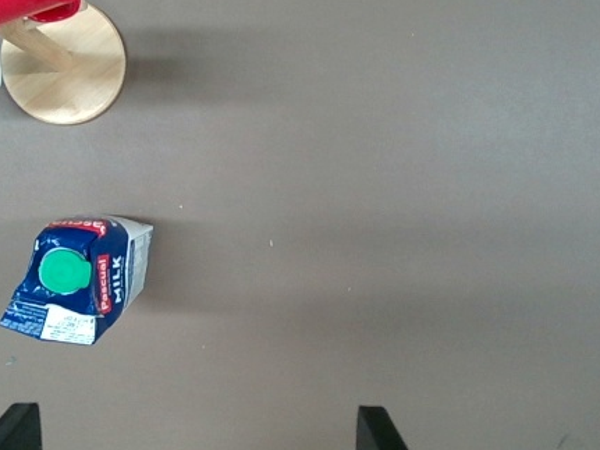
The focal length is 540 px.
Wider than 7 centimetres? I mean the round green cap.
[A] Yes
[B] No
[B]

